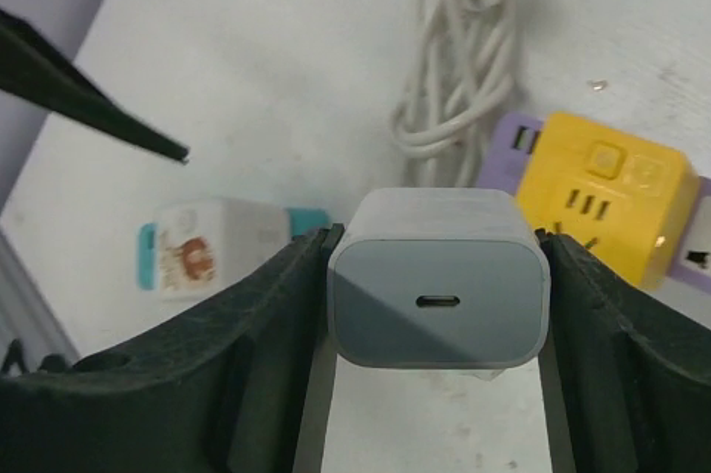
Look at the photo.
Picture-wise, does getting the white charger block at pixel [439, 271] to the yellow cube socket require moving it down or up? up
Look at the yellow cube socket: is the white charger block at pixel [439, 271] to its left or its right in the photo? left
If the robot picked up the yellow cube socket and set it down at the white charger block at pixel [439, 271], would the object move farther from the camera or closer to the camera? closer
